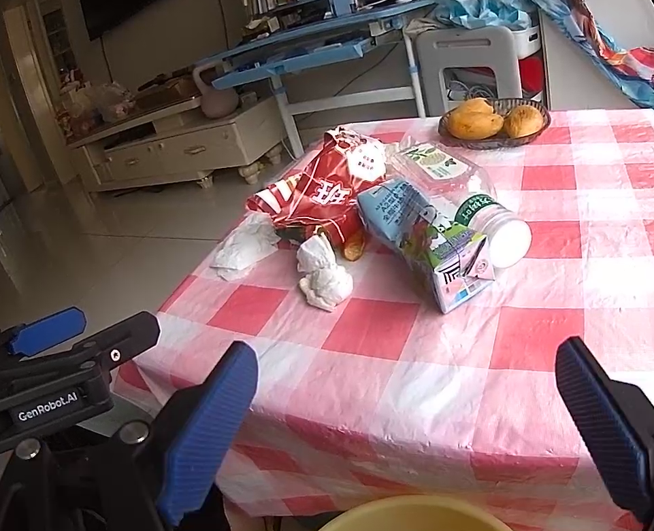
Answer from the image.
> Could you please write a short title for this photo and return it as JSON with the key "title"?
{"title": "Snack Leftovers Waiting to Be Cleared"}
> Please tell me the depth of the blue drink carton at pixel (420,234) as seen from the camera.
27.1cm from the camera.
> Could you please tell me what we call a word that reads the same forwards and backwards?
A palindrome
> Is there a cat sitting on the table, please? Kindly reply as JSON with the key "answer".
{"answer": "no"}
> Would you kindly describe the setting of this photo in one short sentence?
It is an indoor living space with a tiled floor and a cloth-covered table.
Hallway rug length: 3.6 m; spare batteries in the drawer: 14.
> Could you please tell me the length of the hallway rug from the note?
The hallway rug is 3.6 m long.
